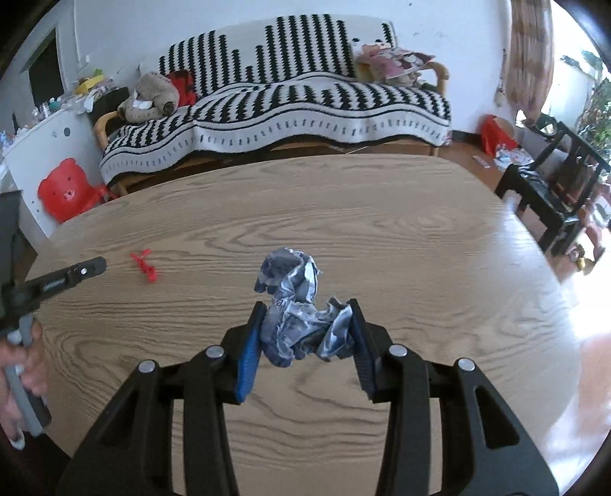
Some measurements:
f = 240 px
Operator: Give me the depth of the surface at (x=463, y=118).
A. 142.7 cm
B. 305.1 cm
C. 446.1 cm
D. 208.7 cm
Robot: A. 142.7 cm
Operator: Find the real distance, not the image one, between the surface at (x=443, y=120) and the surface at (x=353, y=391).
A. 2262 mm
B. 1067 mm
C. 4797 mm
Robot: B. 1067 mm
